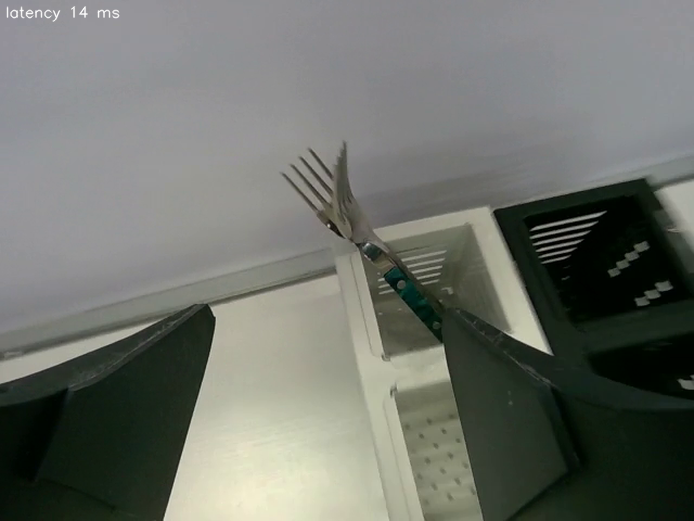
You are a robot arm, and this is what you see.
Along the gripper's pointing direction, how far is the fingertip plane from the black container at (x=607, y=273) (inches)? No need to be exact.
4

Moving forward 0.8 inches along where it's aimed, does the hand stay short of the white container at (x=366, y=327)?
yes

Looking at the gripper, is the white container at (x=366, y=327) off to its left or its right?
right

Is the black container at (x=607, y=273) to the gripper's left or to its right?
right

